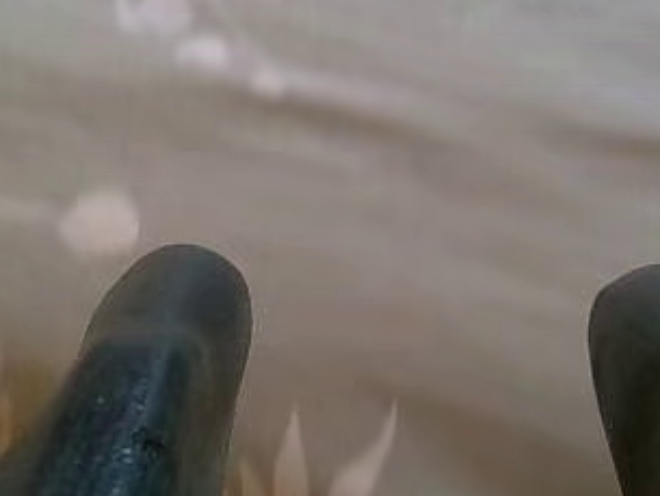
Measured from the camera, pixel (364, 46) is 28 cm away.
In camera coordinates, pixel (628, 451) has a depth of 9 cm.
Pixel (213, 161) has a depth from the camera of 26 cm.
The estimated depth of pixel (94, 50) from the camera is 27 cm.
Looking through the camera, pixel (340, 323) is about 24 cm away.
